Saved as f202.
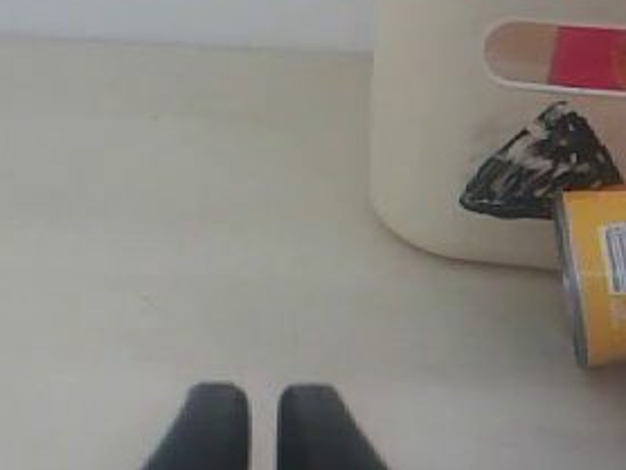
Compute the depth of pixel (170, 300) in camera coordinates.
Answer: About 45.9 cm
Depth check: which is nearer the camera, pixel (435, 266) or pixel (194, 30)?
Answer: Pixel (435, 266)
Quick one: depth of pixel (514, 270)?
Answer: About 48.4 cm
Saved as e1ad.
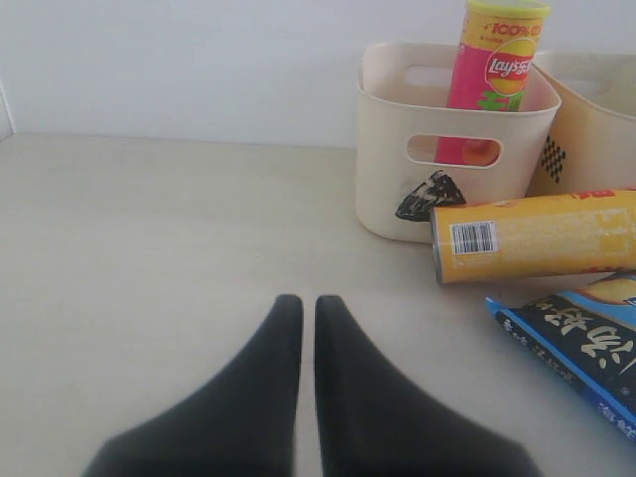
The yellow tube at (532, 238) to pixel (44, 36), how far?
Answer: About 62.7 cm
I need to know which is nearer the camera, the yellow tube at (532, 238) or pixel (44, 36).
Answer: The yellow tube at (532, 238)
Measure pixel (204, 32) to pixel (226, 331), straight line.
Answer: About 40.7 cm
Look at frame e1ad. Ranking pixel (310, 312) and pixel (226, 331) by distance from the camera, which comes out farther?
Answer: Pixel (226, 331)
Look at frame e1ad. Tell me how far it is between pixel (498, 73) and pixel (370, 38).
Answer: About 22.8 cm
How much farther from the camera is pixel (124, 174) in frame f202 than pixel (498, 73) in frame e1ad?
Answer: 11.7 cm
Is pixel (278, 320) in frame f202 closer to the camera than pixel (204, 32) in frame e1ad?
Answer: Yes
